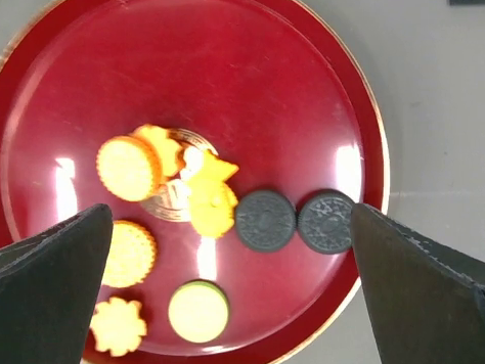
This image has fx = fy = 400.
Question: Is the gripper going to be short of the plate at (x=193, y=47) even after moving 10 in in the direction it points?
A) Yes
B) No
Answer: B) No

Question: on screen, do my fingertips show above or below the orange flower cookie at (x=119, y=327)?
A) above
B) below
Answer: A) above

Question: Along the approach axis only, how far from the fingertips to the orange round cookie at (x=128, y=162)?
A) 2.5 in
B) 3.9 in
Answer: B) 3.9 in

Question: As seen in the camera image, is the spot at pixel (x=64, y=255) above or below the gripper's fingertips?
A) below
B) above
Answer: A) below

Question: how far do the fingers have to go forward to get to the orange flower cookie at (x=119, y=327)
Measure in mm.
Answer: 13 mm

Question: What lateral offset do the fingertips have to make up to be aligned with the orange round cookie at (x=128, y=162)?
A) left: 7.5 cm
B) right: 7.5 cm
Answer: A) left: 7.5 cm

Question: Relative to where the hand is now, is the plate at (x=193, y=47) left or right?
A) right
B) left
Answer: B) left

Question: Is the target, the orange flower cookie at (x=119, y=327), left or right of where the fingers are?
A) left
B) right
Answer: A) left

